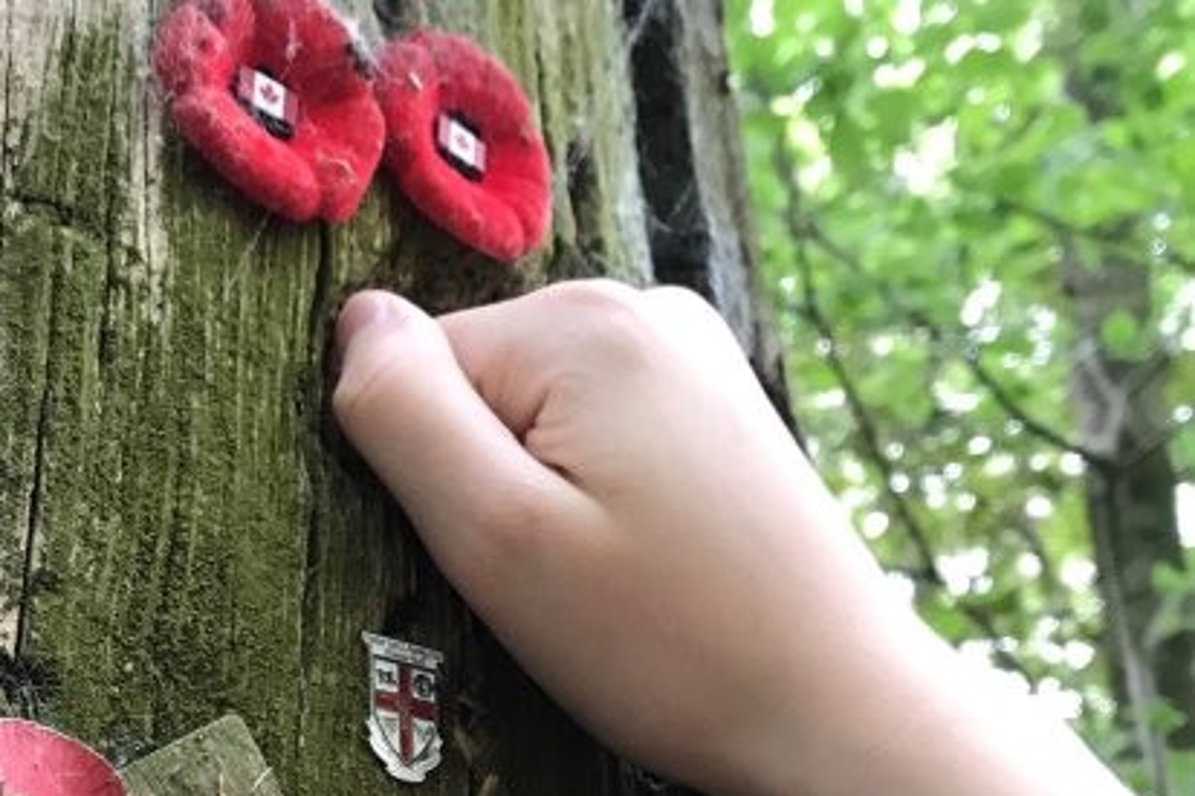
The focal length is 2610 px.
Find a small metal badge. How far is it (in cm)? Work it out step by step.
Pixel: (403, 707)
Endpoints: (394, 641), (412, 780)
Span in the image = √((412 - 394)² + (780 - 641)²) = 140 px
Actual span ≈ 2.3 cm
Depth = focal length × actual span / span in the image = 2610 × 2.3 / 140 = 42.9 cm
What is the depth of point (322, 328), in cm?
44.9
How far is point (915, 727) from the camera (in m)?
0.391
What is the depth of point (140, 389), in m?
0.424
